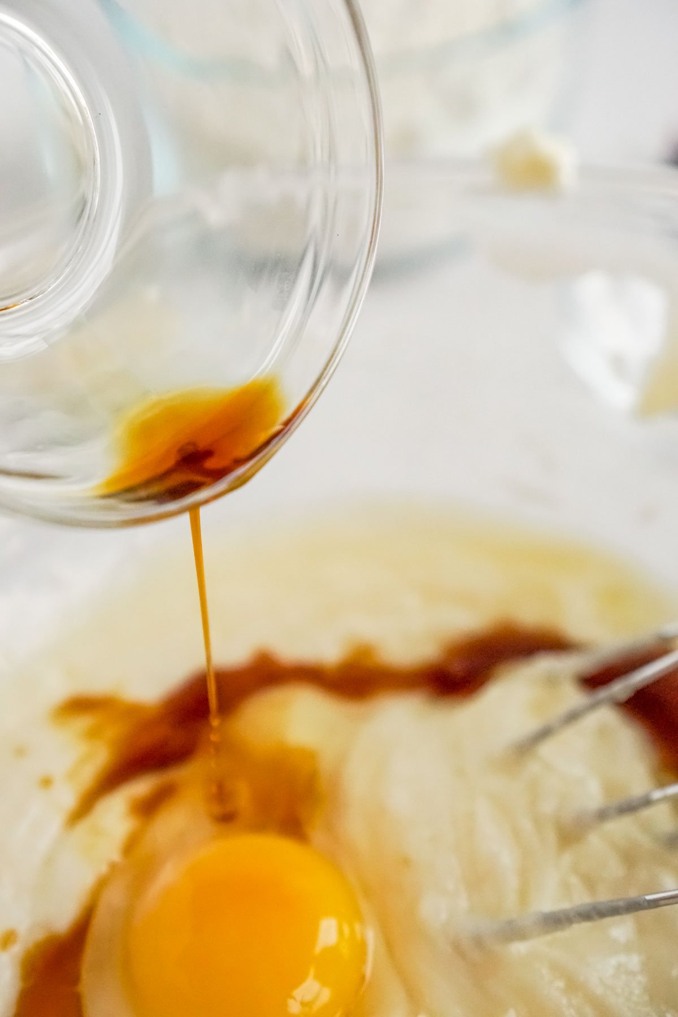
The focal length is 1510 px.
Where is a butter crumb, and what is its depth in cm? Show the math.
Location: (535, 162)
Edge pixels: (491, 157), (576, 166)
Span in pixels = √((576 - 491)² + (166 - 157)²) = 85 px
Physical span ≈ 2.0 cm
Depth = focal length × physical span / span in pixels = 1510 × 2.0 / 85 = 35.5 cm
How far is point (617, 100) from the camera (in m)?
0.43
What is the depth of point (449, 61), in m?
0.34
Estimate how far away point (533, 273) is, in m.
0.37
